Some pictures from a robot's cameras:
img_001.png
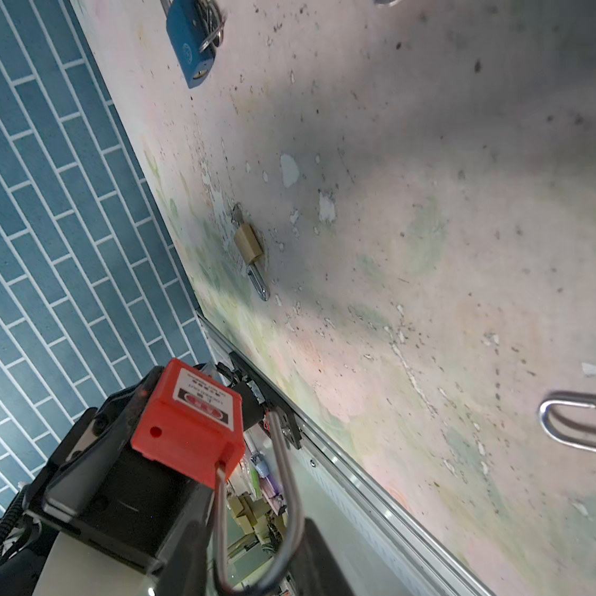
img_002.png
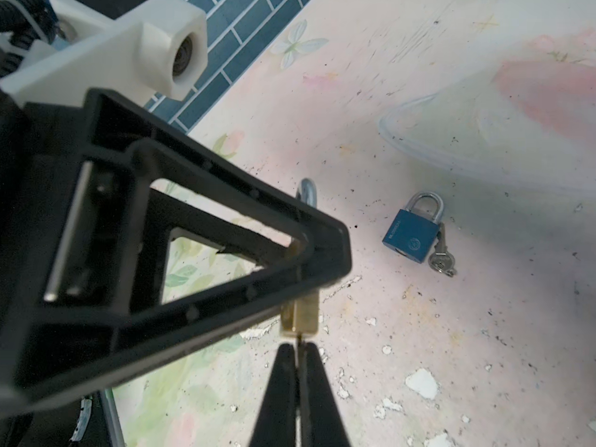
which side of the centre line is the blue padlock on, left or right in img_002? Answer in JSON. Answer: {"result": "right"}
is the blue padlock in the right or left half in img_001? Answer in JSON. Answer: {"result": "left"}
